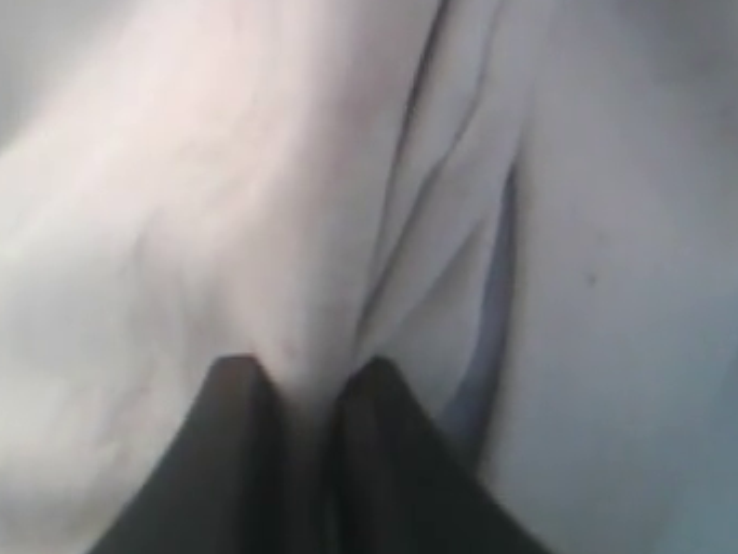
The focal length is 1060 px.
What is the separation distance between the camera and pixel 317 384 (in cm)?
11.5

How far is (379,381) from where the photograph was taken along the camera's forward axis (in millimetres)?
110

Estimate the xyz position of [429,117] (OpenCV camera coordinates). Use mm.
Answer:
(7, -17, 117)

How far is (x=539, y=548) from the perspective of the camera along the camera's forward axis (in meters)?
0.08

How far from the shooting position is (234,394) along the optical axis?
0.351 ft

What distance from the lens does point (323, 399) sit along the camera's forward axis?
0.379ft

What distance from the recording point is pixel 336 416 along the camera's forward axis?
0.11m

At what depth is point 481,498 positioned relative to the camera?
8.9 cm

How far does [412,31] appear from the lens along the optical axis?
116 mm

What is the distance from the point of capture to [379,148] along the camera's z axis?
11.5cm
